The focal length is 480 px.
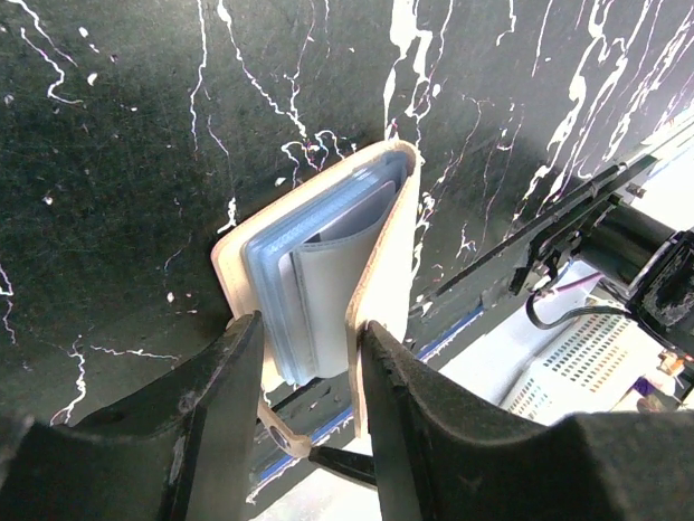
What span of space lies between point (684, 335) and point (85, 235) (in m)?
0.425

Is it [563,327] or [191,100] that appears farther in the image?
[563,327]

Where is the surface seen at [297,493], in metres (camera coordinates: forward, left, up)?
(0.364, 0.038, -0.178)

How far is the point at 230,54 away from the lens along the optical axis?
11.5cm

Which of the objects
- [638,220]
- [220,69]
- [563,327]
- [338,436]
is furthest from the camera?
[563,327]

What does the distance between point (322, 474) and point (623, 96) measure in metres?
0.343

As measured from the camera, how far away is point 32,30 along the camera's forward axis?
0.085 m

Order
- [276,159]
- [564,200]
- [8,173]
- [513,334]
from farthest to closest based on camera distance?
1. [513,334]
2. [564,200]
3. [276,159]
4. [8,173]

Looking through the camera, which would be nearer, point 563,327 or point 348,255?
point 348,255

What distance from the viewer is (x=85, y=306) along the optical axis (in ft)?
0.422

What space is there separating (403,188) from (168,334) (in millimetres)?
95

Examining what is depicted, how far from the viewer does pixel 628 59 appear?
0.296m

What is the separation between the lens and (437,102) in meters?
0.186

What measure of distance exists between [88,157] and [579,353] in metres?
0.788

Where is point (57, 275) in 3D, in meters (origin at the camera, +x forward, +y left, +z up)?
(0.117, 0.073, -0.004)

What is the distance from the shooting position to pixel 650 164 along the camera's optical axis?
478 mm

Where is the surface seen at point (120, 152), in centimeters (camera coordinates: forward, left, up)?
(11.0, 5.3, 2.5)

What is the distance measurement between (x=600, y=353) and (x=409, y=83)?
0.725m

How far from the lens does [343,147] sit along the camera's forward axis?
0.164 meters

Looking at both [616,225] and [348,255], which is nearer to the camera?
[348,255]

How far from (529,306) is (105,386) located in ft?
1.435

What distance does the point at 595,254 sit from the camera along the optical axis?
1.445 ft

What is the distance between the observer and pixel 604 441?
3.3cm
